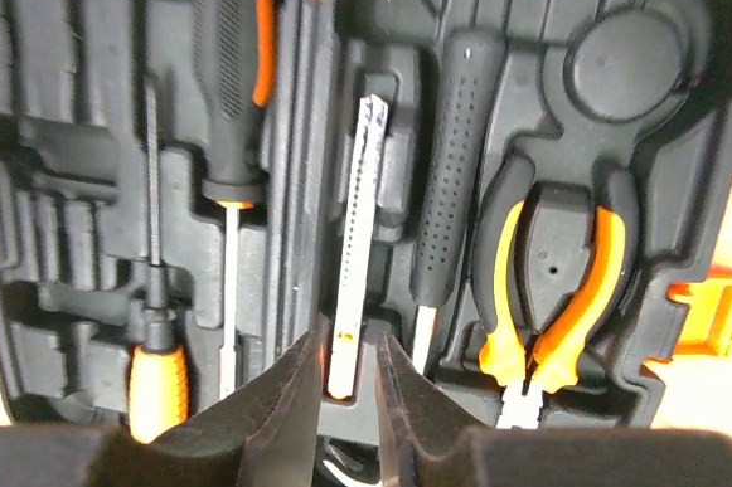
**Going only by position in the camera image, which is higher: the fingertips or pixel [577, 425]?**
The fingertips.

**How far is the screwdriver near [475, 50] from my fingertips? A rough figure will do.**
Approx. 11 centimeters.

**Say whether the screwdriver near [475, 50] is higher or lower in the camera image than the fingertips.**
Higher.

